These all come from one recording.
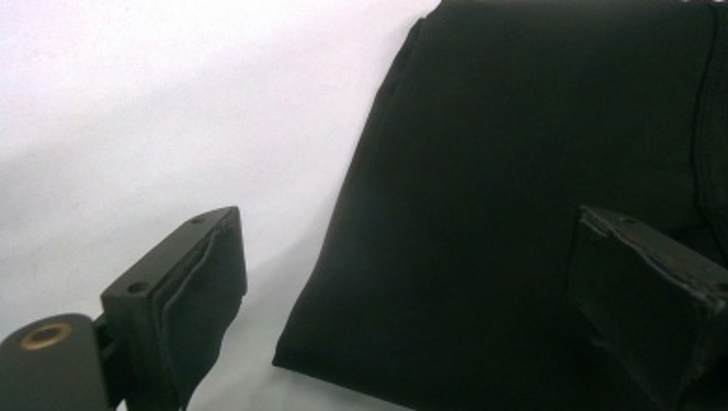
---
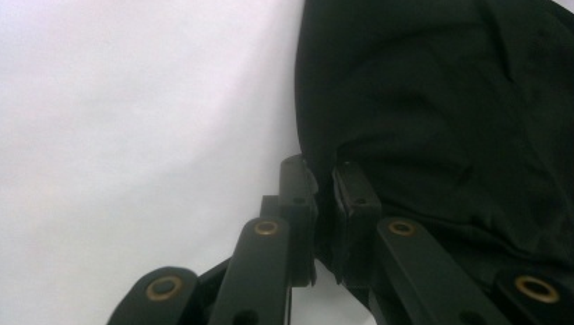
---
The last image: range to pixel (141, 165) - 4.7 inches.
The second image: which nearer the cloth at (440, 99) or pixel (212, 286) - Pixel (212, 286).
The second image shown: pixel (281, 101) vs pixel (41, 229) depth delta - 1.6 inches.
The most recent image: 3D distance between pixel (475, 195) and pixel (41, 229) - 7.9 inches.
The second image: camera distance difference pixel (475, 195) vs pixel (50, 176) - 2.4 inches.
